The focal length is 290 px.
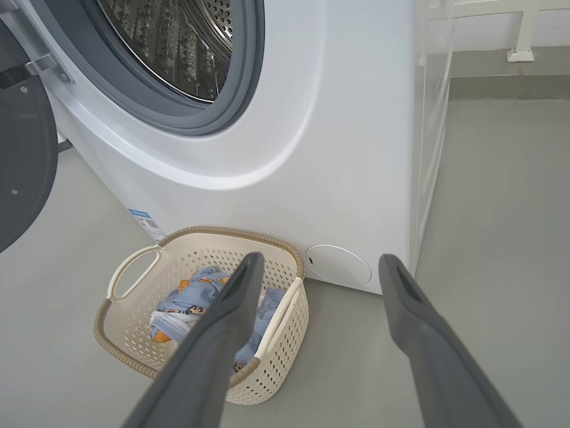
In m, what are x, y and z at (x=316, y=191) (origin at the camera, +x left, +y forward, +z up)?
(-0.038, 0.348, 0.027)

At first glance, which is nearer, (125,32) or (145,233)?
(125,32)

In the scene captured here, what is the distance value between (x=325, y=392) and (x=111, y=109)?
0.503 meters

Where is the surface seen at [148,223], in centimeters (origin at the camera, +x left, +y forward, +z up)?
(28.2, 64.3, -1.9)

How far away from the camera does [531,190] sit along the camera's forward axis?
53.4cm

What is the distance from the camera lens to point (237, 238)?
48.6cm

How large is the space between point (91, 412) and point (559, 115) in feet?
3.842

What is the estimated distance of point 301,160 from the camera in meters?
0.324

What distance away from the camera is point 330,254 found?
0.425m

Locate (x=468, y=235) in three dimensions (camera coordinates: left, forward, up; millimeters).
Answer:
(-331, 504, -38)

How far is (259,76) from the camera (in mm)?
297

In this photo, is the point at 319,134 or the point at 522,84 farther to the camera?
the point at 522,84

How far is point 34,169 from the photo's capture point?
0.452 m

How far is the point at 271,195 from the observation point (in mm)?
394

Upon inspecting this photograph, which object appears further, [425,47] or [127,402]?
[127,402]

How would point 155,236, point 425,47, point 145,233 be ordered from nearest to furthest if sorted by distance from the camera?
1. point 425,47
2. point 155,236
3. point 145,233

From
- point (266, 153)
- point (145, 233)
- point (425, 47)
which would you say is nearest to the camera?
point (425, 47)

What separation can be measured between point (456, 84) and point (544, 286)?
2.197 ft

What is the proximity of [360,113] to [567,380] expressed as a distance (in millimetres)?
401

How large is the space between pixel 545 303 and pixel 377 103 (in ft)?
1.291

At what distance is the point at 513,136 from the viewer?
66.7 centimetres

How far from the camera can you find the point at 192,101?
0.433 metres

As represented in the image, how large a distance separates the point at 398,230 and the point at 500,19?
2.947 ft
